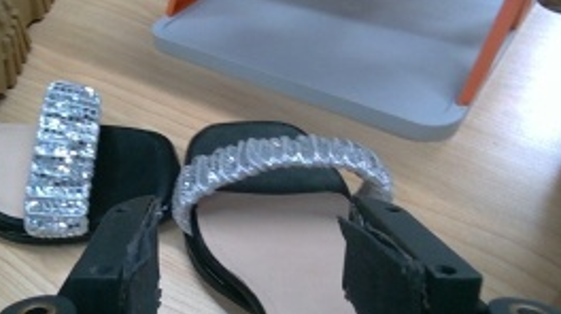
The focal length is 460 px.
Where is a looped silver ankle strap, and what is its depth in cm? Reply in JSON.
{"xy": [56, 200], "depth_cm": 22.1}
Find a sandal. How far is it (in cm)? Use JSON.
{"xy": [266, 245], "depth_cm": 21.1}
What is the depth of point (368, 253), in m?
0.091
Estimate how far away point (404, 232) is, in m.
0.085
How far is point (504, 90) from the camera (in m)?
0.302
